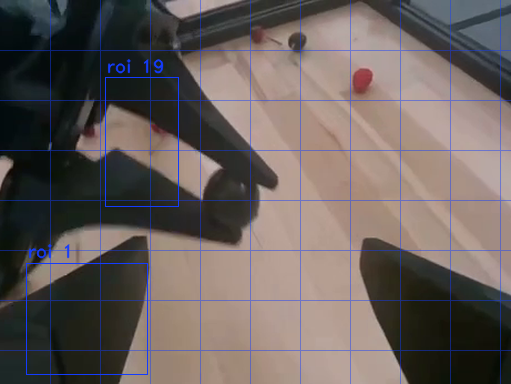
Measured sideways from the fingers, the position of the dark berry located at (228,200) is 0.010 m left.
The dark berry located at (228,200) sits 0.149 m from the camera.
